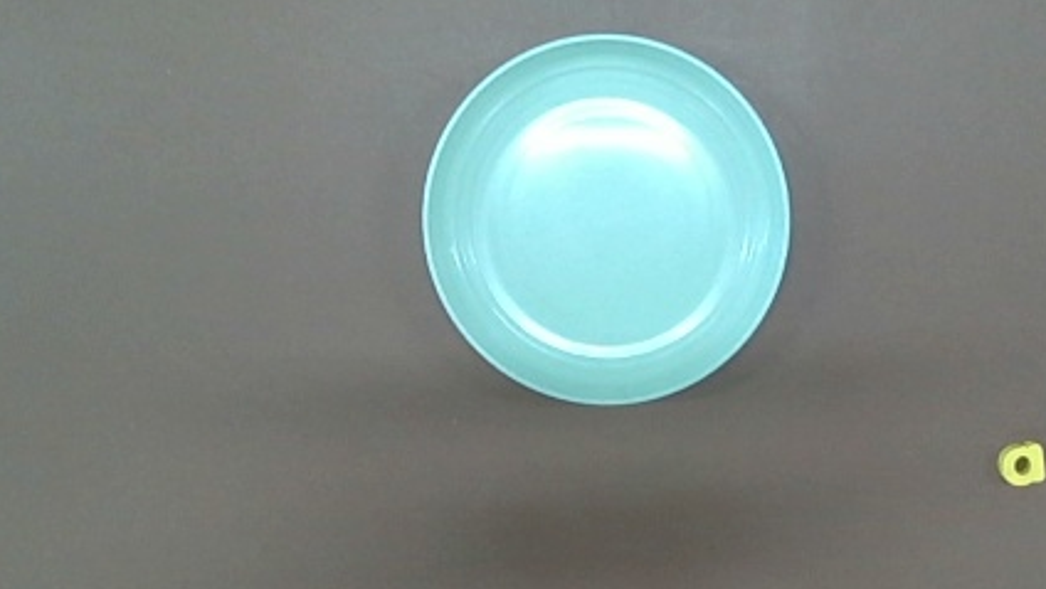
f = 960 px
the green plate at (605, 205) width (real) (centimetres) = 19
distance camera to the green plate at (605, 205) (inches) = 21
